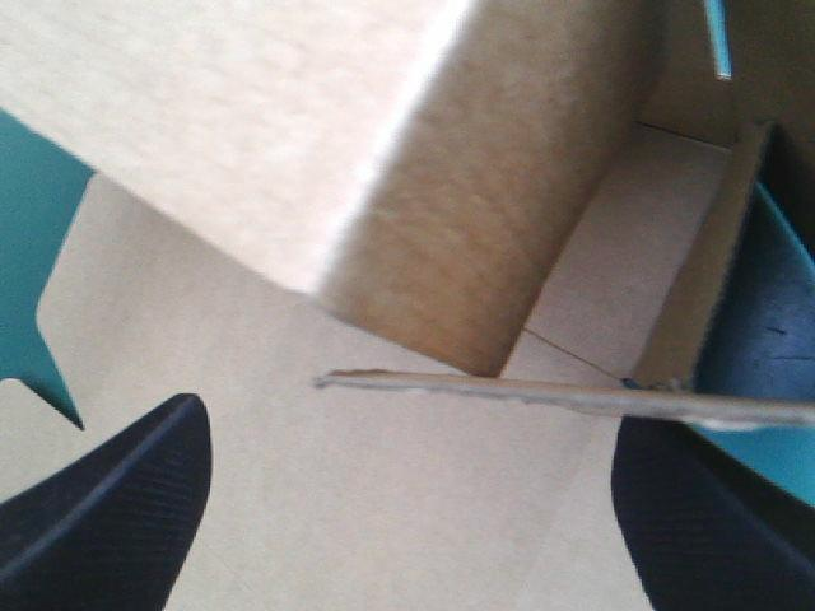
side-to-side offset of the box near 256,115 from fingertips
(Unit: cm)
About 2.4 cm left, I think.

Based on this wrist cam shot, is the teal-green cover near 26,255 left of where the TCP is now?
yep

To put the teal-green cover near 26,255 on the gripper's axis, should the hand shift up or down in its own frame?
You'd move down.

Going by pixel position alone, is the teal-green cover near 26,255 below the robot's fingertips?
Nope.

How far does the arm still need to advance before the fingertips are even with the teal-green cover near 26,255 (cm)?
That'd be 31.9 cm.

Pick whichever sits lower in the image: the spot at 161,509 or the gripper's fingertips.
In the image, the spot at 161,509 appears lower than the gripper's fingertips.

